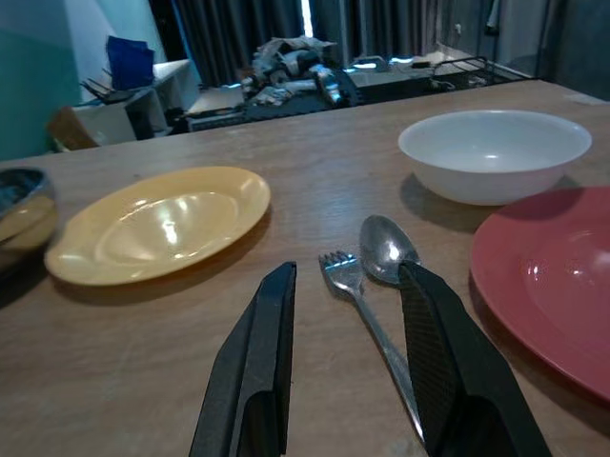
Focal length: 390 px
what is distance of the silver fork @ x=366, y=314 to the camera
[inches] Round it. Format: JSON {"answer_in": 9}
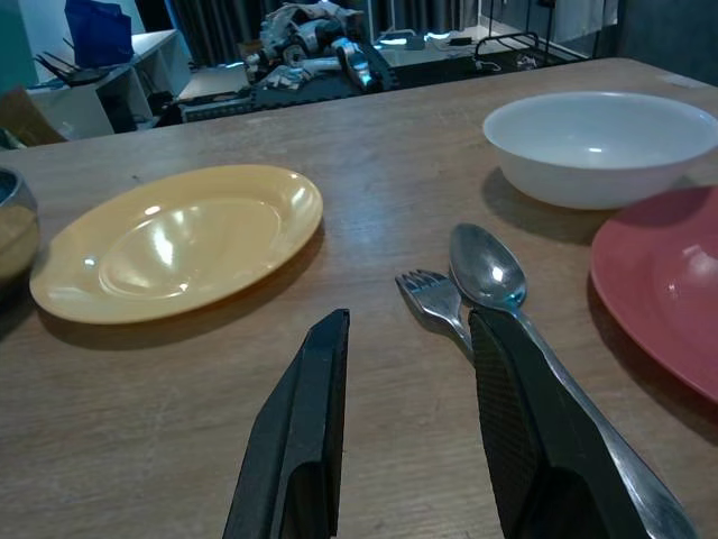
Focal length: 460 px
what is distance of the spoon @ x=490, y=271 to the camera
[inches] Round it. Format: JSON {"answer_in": 10}
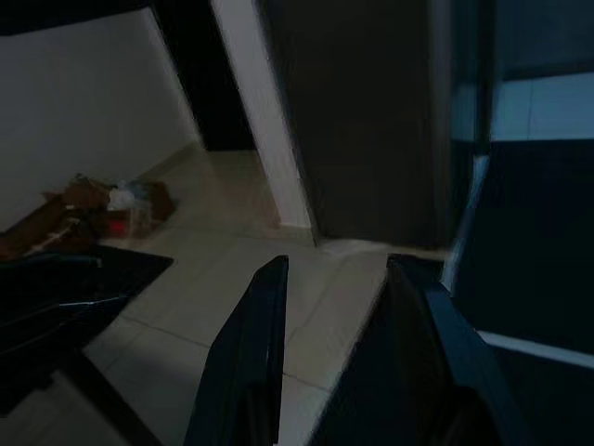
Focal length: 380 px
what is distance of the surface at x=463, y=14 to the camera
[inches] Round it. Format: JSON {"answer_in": 38}
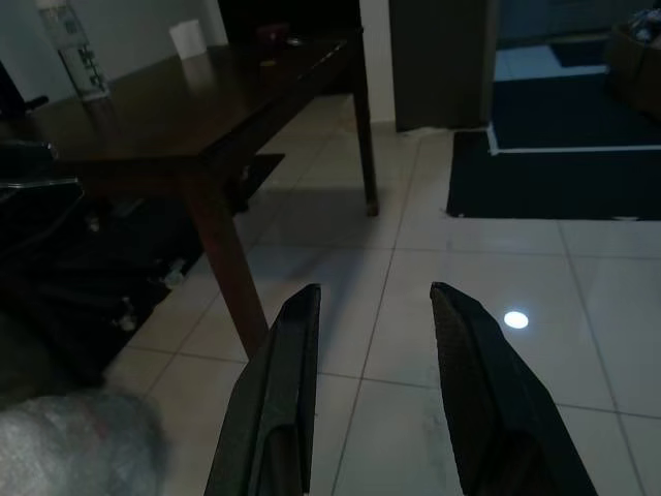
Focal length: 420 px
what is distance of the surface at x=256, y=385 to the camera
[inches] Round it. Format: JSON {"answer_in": 3}
